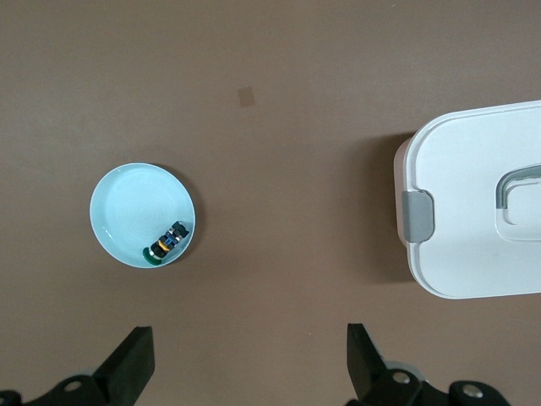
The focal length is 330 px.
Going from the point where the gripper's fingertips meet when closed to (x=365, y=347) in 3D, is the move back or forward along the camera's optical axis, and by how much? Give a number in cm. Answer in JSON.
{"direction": "back", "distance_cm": 4.0}

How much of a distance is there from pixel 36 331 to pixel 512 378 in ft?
2.96

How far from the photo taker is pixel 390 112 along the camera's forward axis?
1.730 ft

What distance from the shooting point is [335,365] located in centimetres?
61.2

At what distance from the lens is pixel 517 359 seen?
1.941ft

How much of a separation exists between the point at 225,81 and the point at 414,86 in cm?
30.4

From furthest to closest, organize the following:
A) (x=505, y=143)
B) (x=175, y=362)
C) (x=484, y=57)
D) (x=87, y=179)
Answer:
(x=175, y=362) > (x=87, y=179) > (x=484, y=57) > (x=505, y=143)

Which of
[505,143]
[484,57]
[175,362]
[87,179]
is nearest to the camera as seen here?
[505,143]

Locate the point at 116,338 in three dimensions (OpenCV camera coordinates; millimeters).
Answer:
(-302, 254, 625)

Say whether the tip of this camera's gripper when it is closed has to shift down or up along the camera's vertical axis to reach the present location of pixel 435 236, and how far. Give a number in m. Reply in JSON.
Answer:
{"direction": "up", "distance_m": 0.026}

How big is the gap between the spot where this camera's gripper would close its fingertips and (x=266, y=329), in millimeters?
472

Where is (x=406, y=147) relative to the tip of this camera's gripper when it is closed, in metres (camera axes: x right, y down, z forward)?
(0.189, -0.142, 0.275)

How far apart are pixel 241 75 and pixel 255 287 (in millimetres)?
363

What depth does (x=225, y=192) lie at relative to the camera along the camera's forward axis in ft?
1.85

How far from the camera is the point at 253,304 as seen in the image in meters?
0.60

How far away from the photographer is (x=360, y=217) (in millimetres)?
561

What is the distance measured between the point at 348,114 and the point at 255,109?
0.498 ft

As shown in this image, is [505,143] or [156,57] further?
[156,57]

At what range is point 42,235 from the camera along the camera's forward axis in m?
0.59

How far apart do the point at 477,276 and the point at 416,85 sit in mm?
303

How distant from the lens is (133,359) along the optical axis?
129 mm

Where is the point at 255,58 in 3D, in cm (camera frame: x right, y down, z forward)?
(-2.8, -23.7, 52.2)

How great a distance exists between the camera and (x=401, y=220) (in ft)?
1.40

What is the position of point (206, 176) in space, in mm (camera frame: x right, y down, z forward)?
(-114, -52, 561)

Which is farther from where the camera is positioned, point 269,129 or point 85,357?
point 85,357

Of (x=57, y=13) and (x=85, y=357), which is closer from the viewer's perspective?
(x=57, y=13)

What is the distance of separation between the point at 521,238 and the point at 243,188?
397 millimetres
